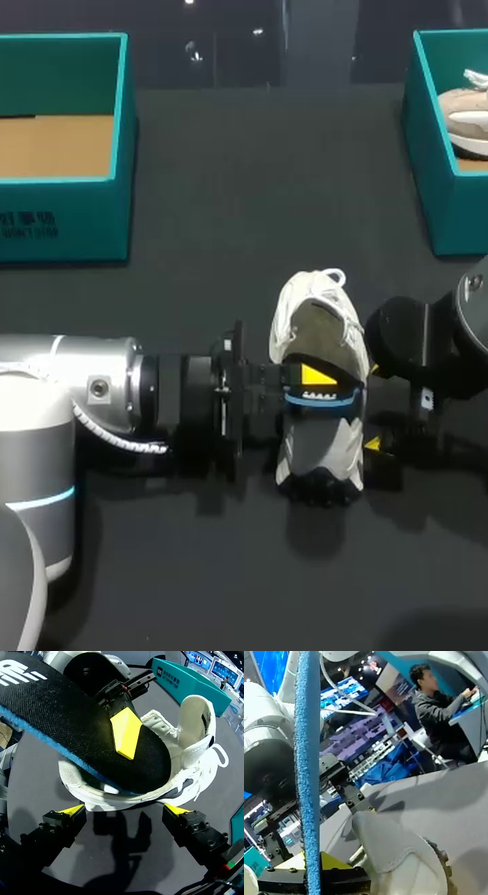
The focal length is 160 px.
**Taking depth into account, what's the distance between point (357, 873) and point (403, 834), in centimeters?**
3.6 centimetres

**Depth to the shoe at (401, 871), please. Report lengths in centimeters.**
8.0 centimetres

**Does the insole at (305, 756) or point (359, 740) sit farther from the camera?**
point (359, 740)

**Please estimate how far the shoe at (401, 871) lies from the insole at (305, 756). Report lengths in centimeters.**
7.9 centimetres

**Of the two, point (357, 873) and point (366, 806), which one is farther back?**
point (366, 806)

**How far back from the lens is point (412, 879), in centimeters?**
7.8 centimetres

**How far is point (357, 721) from where the picture was taken, in centimeters?**
268.5 centimetres

**Looking at this photo, what's the depth of point (248, 833), in centimeters?**
474.6 centimetres

